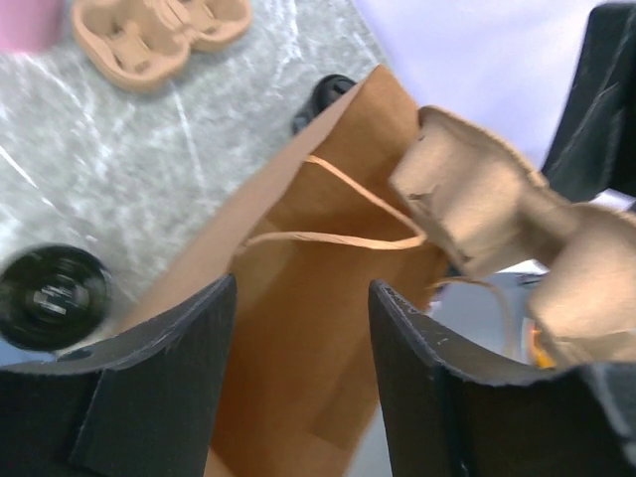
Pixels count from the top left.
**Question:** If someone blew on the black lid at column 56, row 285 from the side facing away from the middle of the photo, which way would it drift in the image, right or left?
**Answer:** right

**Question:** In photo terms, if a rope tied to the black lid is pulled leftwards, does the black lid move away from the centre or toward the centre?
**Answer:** away from the centre

